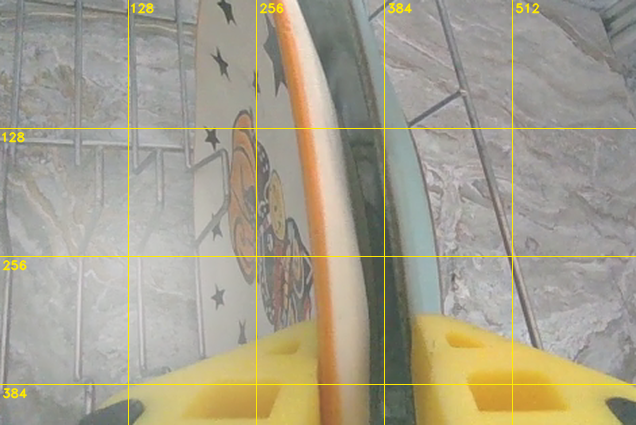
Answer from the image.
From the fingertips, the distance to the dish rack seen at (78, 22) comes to 276 mm.
